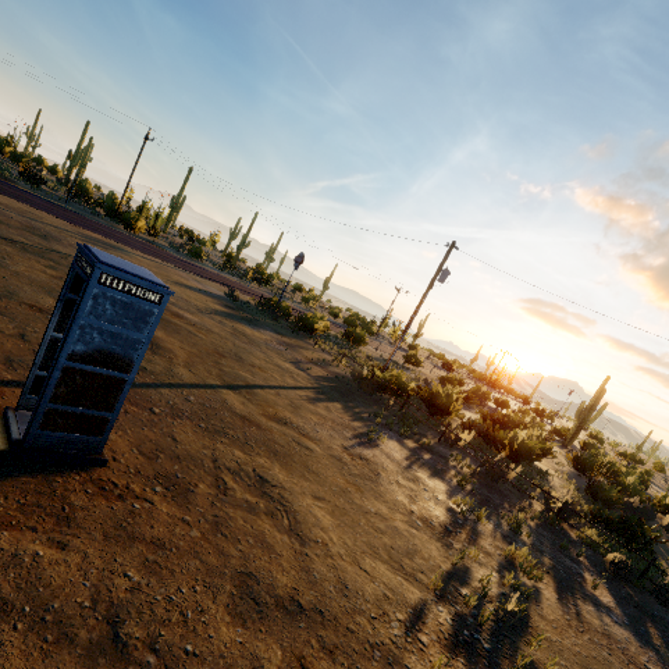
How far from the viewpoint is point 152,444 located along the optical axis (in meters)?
7.22

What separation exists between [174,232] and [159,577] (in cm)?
8158

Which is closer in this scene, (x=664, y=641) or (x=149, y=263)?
(x=664, y=641)

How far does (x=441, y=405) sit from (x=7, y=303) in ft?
65.4

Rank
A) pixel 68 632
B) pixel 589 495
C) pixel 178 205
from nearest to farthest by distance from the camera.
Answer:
pixel 68 632
pixel 589 495
pixel 178 205

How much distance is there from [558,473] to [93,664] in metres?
27.1

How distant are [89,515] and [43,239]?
685 inches

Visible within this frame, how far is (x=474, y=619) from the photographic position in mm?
7080

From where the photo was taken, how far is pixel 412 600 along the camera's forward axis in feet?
22.0

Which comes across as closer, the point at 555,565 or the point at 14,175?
the point at 555,565

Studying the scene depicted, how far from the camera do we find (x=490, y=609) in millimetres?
7668

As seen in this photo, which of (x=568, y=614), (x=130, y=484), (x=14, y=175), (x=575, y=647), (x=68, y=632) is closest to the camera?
(x=68, y=632)

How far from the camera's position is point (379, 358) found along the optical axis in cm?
4024

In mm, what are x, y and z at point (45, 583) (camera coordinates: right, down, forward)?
(-2705, 2330, 3766)

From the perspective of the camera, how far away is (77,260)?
18.5 ft

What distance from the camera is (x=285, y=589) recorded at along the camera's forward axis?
5416 mm

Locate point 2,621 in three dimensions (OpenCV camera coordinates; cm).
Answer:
(-274, 237, 327)

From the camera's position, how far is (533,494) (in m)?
17.4

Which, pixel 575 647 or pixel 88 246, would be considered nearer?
pixel 88 246

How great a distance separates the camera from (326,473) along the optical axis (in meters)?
9.87

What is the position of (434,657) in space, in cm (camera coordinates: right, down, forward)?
(132, 430, 566)

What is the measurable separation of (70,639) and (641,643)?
37.7 feet

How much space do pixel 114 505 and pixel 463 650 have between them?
5.30m
